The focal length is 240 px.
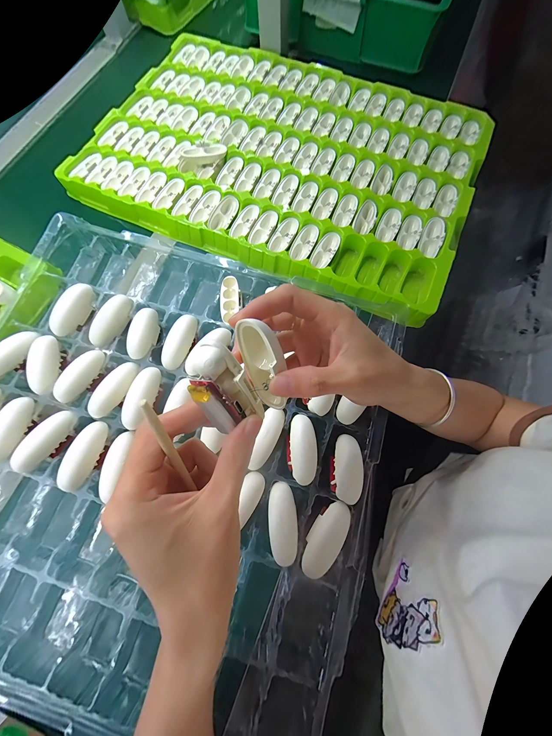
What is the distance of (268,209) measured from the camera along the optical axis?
35.0cm

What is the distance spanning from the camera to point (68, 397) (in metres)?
0.274

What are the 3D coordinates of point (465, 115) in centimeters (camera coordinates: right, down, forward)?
(30.3, -40.3, 38.9)

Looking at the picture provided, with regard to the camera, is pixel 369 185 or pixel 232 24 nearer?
pixel 369 185

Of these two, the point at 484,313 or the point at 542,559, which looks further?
the point at 484,313

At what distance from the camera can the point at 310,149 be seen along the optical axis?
382 mm

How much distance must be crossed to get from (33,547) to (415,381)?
40.0 centimetres

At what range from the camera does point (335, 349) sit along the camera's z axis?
0.154 meters

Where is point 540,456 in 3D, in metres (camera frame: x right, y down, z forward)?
(0.207, 0.070, 0.189)

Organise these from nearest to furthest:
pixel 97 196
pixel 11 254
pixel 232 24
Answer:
1. pixel 11 254
2. pixel 97 196
3. pixel 232 24

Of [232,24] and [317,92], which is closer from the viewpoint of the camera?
[317,92]

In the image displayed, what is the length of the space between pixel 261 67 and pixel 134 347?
1.823 feet

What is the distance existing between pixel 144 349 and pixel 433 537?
1.169 ft

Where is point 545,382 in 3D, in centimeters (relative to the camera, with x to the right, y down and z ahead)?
(70.8, 3.9, 63.6)

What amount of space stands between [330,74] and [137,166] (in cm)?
36.8

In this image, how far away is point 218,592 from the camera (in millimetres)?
112

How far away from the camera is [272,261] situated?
32.3cm

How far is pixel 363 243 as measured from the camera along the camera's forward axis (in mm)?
330

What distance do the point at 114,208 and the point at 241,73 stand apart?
1.148 ft

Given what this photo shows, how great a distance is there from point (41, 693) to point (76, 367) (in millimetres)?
277

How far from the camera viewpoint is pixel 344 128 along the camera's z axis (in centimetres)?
39.7

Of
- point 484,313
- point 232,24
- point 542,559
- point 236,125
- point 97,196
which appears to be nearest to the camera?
point 542,559

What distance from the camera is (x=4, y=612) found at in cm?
24.1
